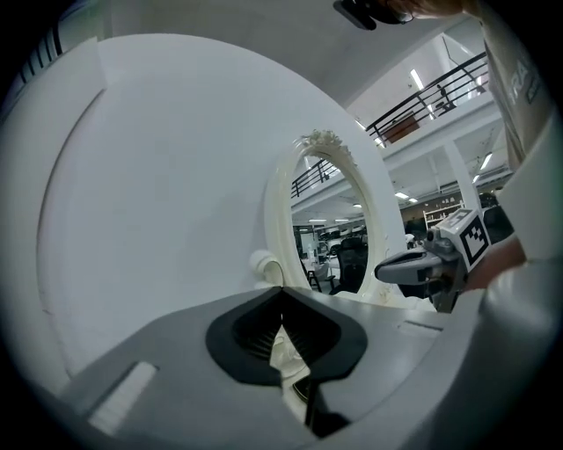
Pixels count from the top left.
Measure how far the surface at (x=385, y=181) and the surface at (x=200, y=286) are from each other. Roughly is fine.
~1.25 metres

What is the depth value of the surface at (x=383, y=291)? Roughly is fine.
~0.48 metres

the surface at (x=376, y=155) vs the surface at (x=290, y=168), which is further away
the surface at (x=376, y=155)

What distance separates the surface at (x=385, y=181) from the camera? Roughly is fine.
~0.86 metres

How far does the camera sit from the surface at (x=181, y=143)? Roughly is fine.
~0.27 metres

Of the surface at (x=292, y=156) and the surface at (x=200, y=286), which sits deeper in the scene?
the surface at (x=292, y=156)

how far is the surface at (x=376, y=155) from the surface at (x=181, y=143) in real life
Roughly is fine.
~1.34 metres

